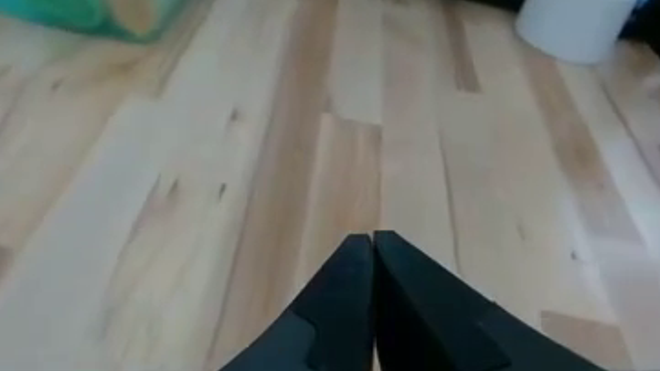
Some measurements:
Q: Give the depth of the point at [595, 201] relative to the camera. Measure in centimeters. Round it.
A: 43 cm.
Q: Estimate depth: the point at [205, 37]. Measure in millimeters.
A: 475 mm.
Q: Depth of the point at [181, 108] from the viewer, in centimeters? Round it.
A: 39 cm.
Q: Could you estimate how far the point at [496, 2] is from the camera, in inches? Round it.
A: 27 in.
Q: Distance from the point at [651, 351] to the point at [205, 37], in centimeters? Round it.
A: 38 cm.
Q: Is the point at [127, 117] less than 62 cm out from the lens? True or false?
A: True.
